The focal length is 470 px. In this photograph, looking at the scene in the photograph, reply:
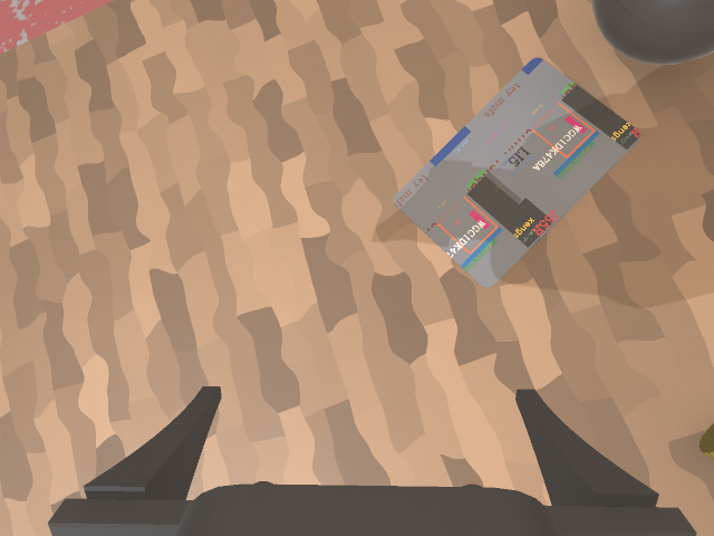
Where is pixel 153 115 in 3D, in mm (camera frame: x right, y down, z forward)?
(-97, -73, 224)

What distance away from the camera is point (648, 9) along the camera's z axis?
0.151m

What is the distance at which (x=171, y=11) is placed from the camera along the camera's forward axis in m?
0.233

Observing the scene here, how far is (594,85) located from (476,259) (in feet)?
0.282

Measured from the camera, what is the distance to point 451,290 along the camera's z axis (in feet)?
0.607

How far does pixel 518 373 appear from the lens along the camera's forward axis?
0.575ft

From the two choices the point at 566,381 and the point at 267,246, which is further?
the point at 267,246

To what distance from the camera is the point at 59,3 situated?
0.247 meters

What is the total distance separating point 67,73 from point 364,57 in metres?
0.153

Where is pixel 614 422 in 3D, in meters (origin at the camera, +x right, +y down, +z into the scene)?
(0.092, 0.055, 0.167)

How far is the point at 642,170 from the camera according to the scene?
0.180m

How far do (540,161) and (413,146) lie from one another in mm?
51

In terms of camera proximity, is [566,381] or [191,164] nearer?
[566,381]

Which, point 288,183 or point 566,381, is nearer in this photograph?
point 566,381

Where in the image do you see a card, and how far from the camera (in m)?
[514,170], 0.188 m

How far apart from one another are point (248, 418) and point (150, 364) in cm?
5.0

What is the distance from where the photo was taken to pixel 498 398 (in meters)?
0.175

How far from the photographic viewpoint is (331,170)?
20.3 centimetres
